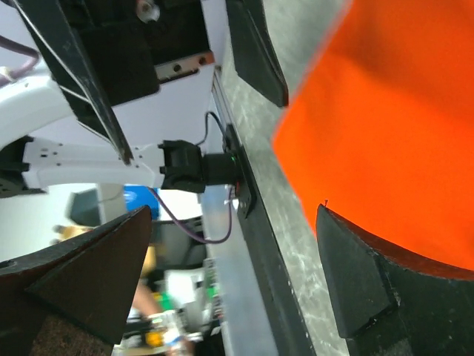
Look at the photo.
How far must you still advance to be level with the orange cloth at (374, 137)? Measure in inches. around 2.5 in
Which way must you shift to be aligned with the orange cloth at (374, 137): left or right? right
